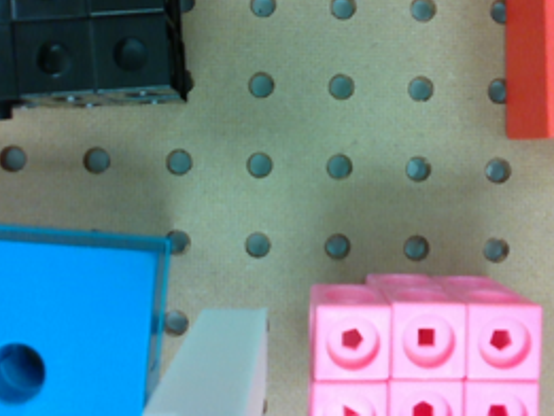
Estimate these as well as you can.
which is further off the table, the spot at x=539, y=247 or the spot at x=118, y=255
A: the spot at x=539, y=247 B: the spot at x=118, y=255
B
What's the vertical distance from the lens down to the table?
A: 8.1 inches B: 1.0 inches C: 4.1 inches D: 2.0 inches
A
